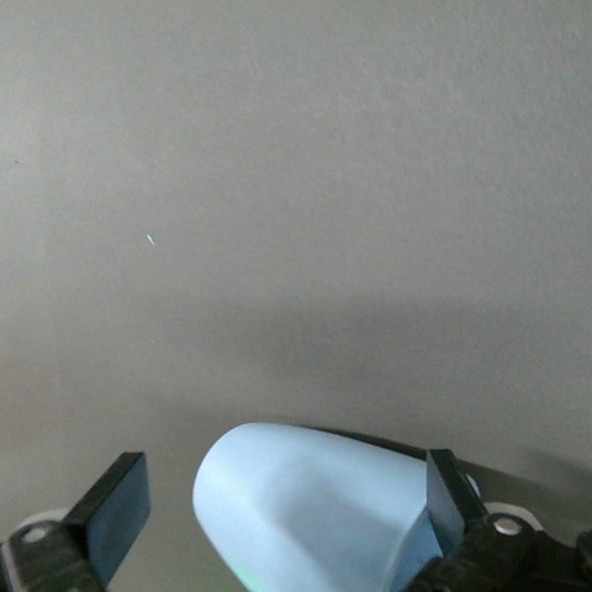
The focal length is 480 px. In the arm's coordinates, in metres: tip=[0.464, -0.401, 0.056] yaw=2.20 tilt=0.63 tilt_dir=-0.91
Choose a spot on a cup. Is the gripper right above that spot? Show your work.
Cup: pixel (316, 506)
Going straight down, the gripper lands at: (334, 453)
Gap right in the picture ≈ 0.007 m (measured in the arm's xy plane; from this camera angle, the point appears left of the landing spot)
Gap up in the picture ≈ -0.009 m
Picture right, in the arm's axes = (cos(yaw), sin(yaw)) = (cos(2.20), sin(2.20)) = (-0.589, 0.808)
Picture up, in the arm's axes = (-sin(yaw), cos(yaw)) = (-0.808, -0.589)
Move = gap right × picture right + gap up × picture up = 0.007 × (-0.589, 0.808) + (-0.009) × (-0.808, -0.589) = (0.003, 0.011) m
Goal = tip + move = (0.464, -0.401) + (0.003, 0.011) = (0.467, -0.390) m
Length of the move = √(0.003² + 0.011²) = 0.011 m
Lined up (within 0.02 m)? 0.011 < 0.02, so yes
